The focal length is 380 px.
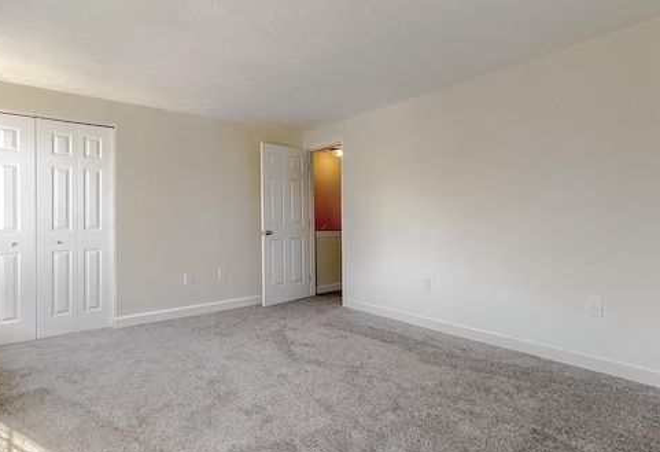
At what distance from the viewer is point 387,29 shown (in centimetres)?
246

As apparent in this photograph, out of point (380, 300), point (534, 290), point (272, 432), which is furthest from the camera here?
point (380, 300)

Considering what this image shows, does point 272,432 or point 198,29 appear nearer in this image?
point 272,432

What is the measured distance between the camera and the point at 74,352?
3.23 metres

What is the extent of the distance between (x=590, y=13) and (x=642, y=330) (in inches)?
79.6

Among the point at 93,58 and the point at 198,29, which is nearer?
the point at 198,29

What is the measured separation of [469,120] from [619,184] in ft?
4.32

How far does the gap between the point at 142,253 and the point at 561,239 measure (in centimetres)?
398

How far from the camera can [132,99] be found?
155 inches

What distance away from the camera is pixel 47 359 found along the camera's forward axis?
3082 millimetres

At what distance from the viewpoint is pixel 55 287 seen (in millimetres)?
3731

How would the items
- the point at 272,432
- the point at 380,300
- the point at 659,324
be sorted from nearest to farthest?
the point at 272,432 < the point at 659,324 < the point at 380,300

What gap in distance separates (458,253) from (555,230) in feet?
2.84

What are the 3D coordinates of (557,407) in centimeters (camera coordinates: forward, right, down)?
(202, 128, 102)

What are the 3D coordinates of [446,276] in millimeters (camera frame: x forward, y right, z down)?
(3528, 1122, 486)

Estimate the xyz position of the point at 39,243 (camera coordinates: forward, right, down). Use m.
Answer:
(3.64, -2.64, 0.17)

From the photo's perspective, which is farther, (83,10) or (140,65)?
(140,65)

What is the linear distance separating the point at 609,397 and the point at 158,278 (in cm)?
413

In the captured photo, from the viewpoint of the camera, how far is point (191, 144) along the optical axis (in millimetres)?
4461

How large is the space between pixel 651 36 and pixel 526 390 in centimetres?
236

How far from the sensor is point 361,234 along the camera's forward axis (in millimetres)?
4491

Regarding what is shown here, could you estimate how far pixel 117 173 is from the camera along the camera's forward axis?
3999 mm

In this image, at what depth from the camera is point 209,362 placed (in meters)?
2.91
